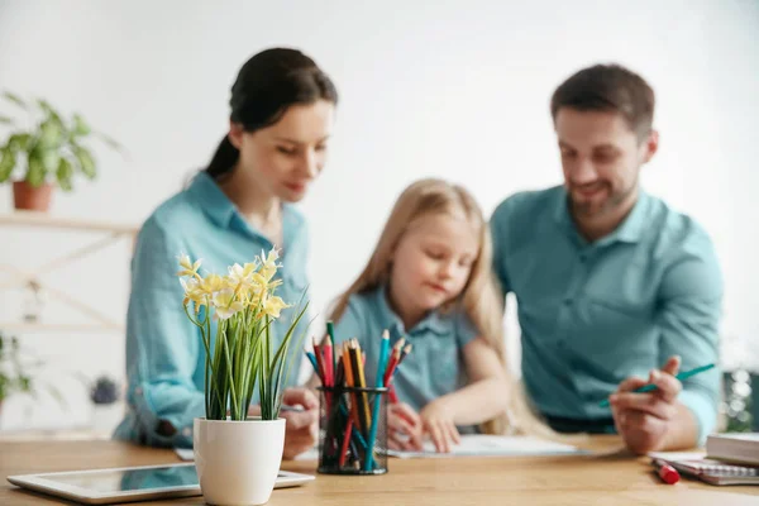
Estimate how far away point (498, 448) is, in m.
1.369
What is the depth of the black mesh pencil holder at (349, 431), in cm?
107.9
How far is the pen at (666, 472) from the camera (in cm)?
108.6
